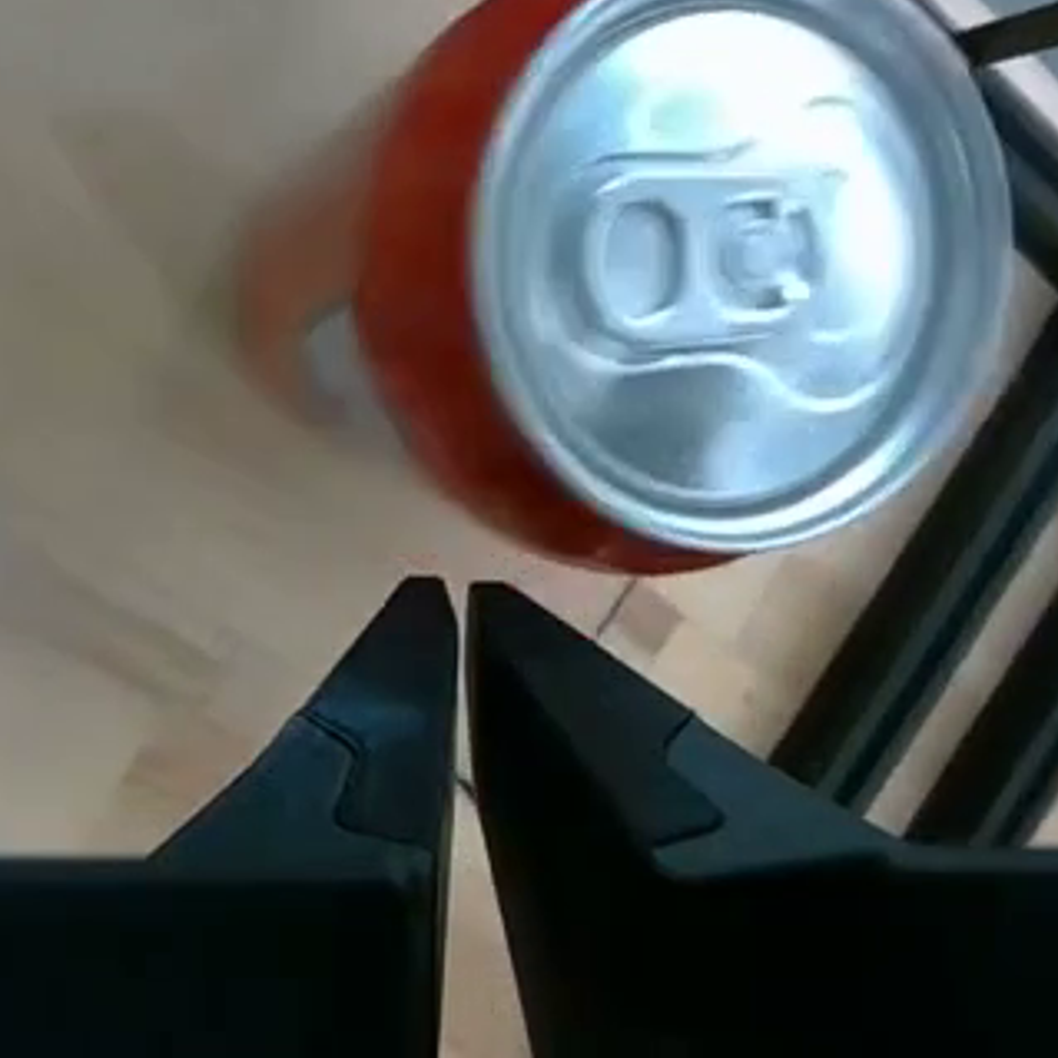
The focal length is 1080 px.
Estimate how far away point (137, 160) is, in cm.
20.0
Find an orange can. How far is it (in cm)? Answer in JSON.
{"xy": [625, 276], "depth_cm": 9.6}
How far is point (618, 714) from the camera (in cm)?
7.5
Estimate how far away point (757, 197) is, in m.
0.098
